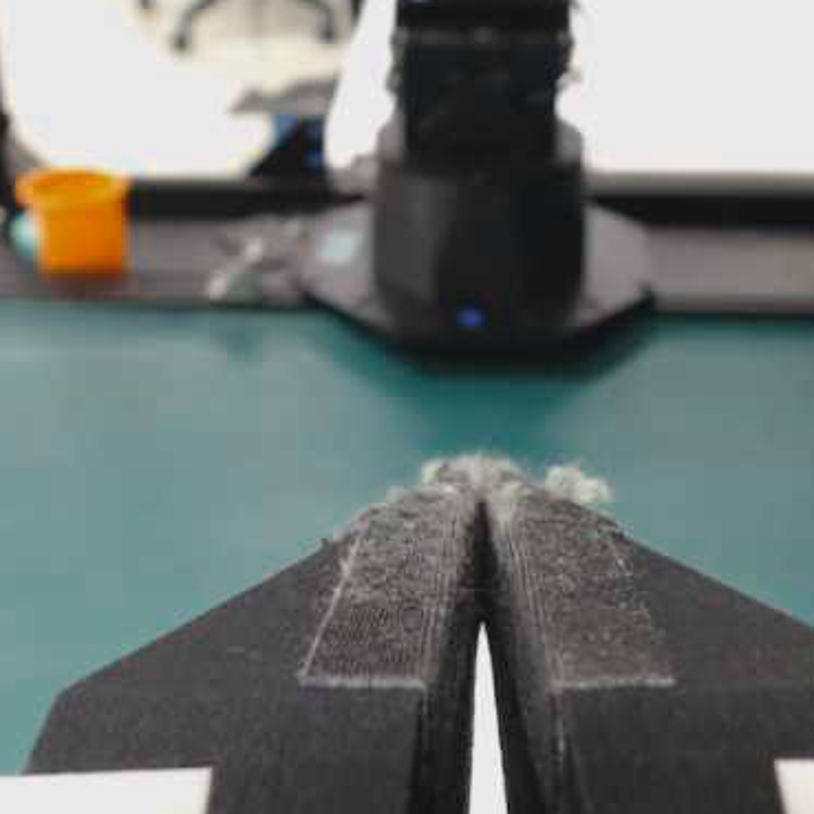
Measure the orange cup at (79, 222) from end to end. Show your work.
Real size ≈ 5.2 cm
Edges: (36, 222), (126, 222)
Size in pixels = 126 - 36 = 90 px
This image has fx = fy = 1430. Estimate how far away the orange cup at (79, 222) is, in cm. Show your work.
Distance from the camera = focal length × real size / size in pixels = 1430 × 5.2 / 90 = 82.6 cm
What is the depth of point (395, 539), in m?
0.132
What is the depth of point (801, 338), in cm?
80.5
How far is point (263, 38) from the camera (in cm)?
335.8
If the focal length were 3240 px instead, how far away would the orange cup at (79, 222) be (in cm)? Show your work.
Distance from the camera = focal length × real size / size in pixels = 3240 × 5.2 / 90 = 187.2 cm
